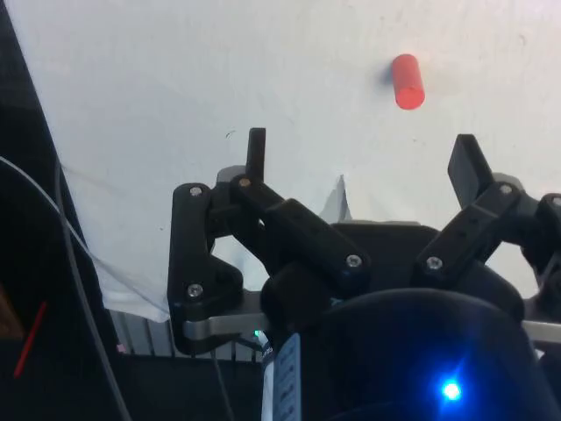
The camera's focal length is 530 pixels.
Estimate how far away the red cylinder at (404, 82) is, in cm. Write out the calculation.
Actual span ~ 2.6 cm
Edges: (394, 84), (421, 79)
Span in the image = sqrt((421 - 394)**2 + (84 - 79)**2) = 27 px
Depth = focal length * actual span / span in the image = 530 * 2.6 / 27 = 51.0 cm
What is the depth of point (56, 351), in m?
1.173
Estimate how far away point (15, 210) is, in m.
1.689
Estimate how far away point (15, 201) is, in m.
1.661
